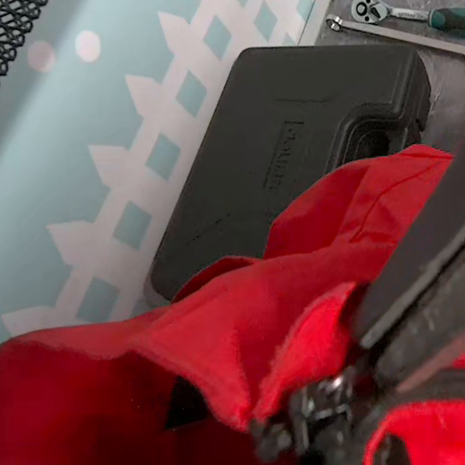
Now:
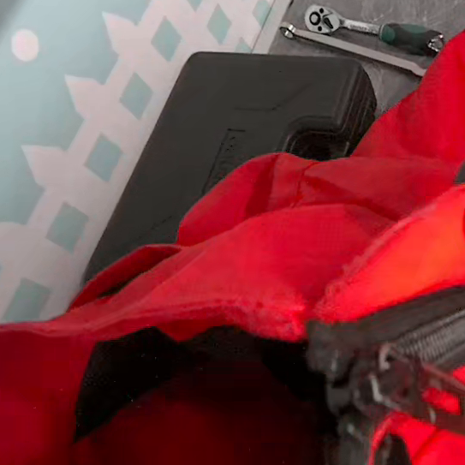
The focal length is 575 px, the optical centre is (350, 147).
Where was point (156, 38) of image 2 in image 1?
[207, 36]
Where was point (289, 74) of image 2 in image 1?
[341, 64]
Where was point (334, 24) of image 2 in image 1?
[381, 13]
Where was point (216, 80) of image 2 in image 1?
[267, 75]
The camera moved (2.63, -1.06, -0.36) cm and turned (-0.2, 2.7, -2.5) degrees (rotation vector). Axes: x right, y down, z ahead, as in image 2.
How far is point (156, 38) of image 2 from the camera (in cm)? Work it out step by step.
Same point in image 1: (207, 36)
Lens distortion: small, but non-square pixels can throw off triangulation
Depth by eye: about 53.6 cm
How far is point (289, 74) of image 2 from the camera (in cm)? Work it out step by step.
Same point in image 1: (341, 64)
Lens distortion: small, but non-square pixels can throw off triangulation
Depth by eye: about 50.9 cm
